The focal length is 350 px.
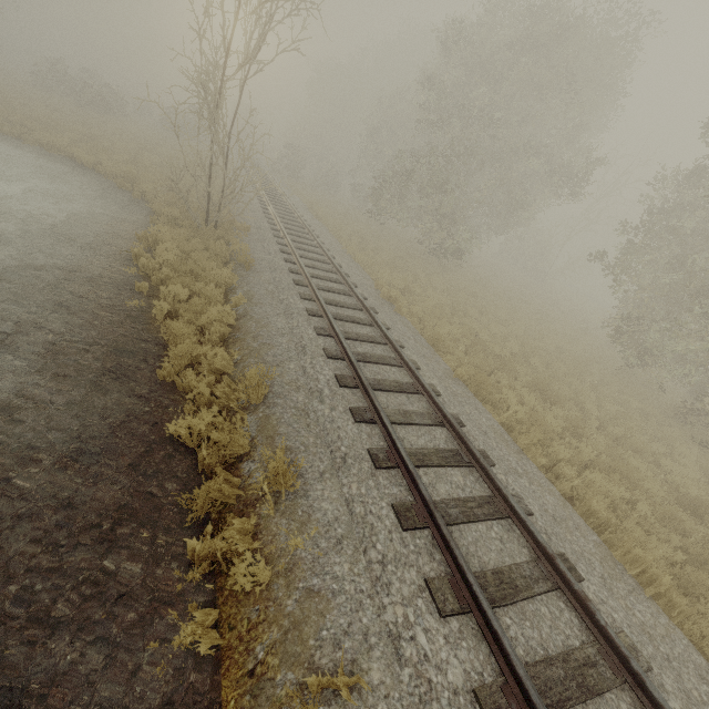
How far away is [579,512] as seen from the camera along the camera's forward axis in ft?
22.1

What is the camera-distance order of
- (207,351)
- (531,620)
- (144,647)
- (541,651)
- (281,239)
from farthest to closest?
(281,239) → (207,351) → (531,620) → (541,651) → (144,647)

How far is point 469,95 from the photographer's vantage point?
61.7 feet

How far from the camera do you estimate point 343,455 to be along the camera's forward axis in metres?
5.46

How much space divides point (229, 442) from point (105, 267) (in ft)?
22.7

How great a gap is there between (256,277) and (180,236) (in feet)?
12.2

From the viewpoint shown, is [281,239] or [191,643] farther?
[281,239]

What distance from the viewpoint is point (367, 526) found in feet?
14.9

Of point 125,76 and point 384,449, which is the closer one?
point 384,449

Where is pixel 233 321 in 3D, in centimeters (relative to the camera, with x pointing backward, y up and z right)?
(-833, 77, -285)

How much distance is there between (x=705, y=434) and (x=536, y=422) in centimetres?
800

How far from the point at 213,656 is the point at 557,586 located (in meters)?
4.19

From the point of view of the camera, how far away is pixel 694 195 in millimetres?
15570

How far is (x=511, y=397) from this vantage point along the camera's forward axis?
960cm

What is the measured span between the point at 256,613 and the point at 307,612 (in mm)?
542

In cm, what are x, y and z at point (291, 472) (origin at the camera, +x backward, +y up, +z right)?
(-458, -152, -81)

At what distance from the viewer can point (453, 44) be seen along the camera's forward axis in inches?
684

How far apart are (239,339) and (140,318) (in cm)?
225

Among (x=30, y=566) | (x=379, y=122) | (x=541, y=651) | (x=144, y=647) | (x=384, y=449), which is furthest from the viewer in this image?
(x=379, y=122)

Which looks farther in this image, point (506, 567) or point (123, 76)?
point (123, 76)

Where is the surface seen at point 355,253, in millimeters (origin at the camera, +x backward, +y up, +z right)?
(-18094, 5174, 28)
